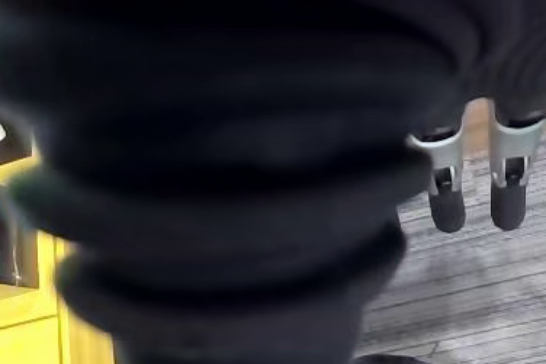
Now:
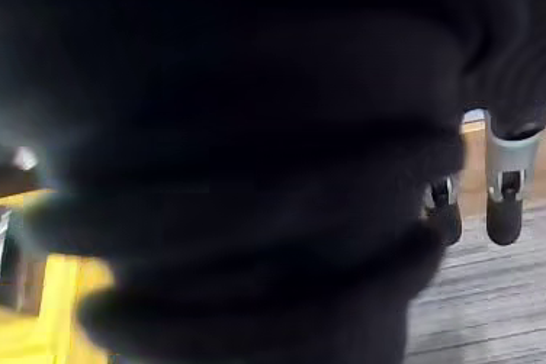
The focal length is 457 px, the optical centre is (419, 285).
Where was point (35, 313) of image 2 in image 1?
[35, 286]
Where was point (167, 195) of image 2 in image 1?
on the gripper
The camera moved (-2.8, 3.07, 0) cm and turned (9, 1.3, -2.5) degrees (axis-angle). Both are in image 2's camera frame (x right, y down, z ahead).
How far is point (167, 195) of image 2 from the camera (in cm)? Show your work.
In image 1: it moves with the camera, so can't triangulate
Estimated depth: about 5.4 cm
